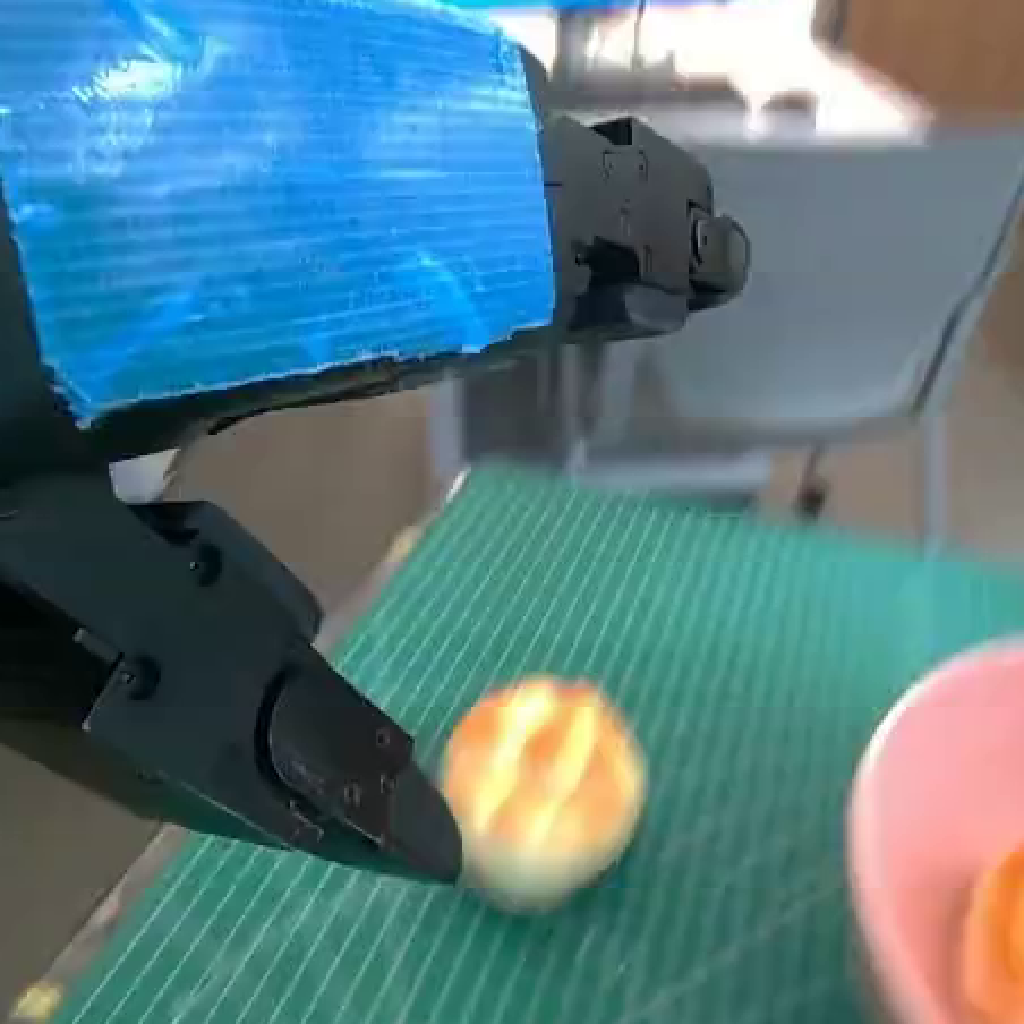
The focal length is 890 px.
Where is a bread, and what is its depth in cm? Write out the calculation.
Position in the image: (544, 778)
Edges: (517, 682), (575, 891)
Size in the image = √((575 - 517)² + (891 - 682)²) = 217 px
Actual size ≈ 7.6 cm
Distance from the camera = focal length × actual size / size in the image = 890 × 7.6 / 217 = 31.2 cm
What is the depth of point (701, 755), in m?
0.367
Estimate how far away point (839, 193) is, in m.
0.801
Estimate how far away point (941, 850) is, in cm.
27.6
